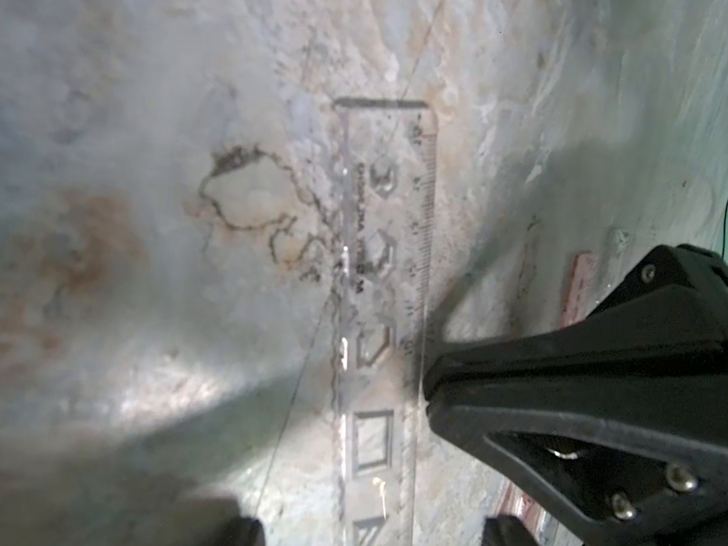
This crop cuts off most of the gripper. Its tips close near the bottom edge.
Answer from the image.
Which way and how far, horizontally and vertically, to line the fingers up with the ruler at <388, 130> (metres)? Digits only. Positive means right and up.
0.004, 0.068
Measured only along the gripper's pointing direction, how far away from the fingertips is the ruler at <388, 130> (metres)? Digits only.
0.043
